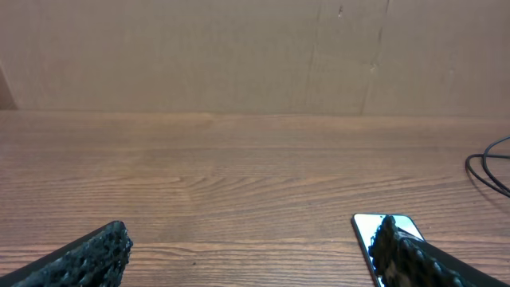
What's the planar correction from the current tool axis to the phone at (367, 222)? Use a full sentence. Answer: It's 141 mm right and 158 mm down in the gripper's frame.
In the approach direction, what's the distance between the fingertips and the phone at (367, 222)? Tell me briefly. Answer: The phone at (367, 222) is 177 mm ahead.
